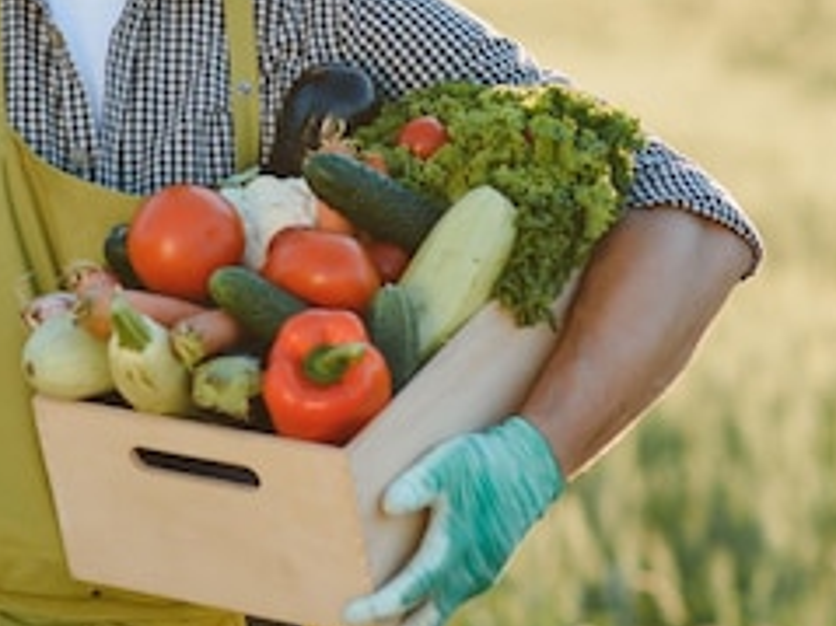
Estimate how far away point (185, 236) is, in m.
2.746
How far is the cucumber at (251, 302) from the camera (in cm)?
267.4
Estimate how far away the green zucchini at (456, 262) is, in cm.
279.3
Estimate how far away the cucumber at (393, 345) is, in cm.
274.6
